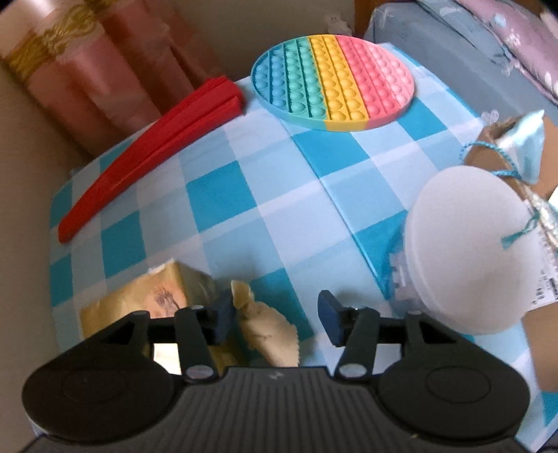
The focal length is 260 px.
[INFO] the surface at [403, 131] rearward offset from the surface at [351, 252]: 0.036 metres.
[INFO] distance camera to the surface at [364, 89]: 0.241 metres.
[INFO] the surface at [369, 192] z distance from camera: 0.207 metres.
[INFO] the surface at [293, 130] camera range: 0.243 metres.
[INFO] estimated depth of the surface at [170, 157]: 0.257 metres.
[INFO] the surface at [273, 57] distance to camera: 0.281 metres.
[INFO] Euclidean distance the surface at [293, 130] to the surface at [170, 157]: 0.134 metres.
